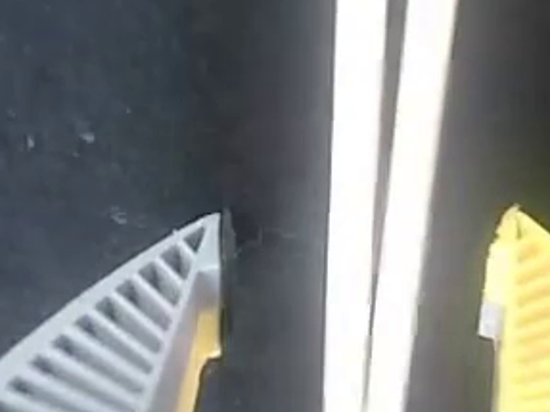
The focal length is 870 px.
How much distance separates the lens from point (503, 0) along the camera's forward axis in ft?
0.371

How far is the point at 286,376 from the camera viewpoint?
152mm

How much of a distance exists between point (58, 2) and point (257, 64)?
0.092 feet

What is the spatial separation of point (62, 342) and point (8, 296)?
0.154 feet

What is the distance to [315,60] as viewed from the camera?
0.393ft

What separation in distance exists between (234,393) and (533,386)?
0.237 feet

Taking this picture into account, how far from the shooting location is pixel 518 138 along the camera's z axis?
12.5cm

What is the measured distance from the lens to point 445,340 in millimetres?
147

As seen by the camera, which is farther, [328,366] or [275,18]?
[328,366]

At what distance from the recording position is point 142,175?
13.2 cm

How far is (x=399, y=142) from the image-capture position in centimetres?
12.5

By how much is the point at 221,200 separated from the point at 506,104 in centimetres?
4.5

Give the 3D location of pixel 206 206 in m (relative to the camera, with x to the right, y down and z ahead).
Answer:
(-0.011, 0.000, 0.134)

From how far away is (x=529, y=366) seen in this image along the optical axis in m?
0.095

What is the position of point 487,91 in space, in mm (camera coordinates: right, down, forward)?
(30, -16, 121)

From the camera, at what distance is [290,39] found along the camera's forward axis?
0.388 feet

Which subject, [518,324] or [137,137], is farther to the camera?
[137,137]

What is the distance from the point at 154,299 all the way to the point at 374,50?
0.144 feet

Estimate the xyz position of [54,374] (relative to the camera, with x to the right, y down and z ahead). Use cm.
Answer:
(-2.4, 1.8, 9.8)

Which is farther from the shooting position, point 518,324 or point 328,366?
point 328,366
